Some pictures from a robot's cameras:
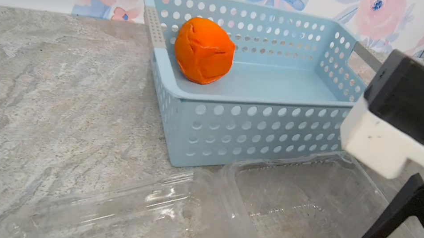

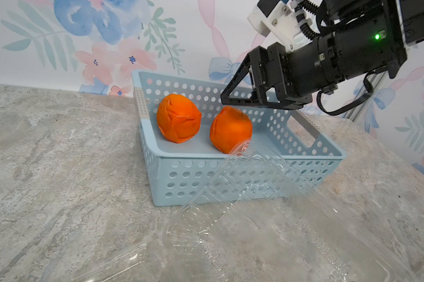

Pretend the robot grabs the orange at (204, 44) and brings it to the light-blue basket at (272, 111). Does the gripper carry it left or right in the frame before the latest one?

Right

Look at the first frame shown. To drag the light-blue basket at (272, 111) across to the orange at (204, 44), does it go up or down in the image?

Up

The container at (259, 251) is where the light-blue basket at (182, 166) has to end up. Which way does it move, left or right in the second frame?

Right

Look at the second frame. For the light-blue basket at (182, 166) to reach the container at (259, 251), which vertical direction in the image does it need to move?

Down

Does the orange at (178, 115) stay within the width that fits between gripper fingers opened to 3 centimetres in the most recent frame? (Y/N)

N

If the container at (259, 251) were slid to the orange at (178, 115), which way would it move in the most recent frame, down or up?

Up

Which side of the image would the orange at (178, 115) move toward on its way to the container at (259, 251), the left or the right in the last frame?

Right

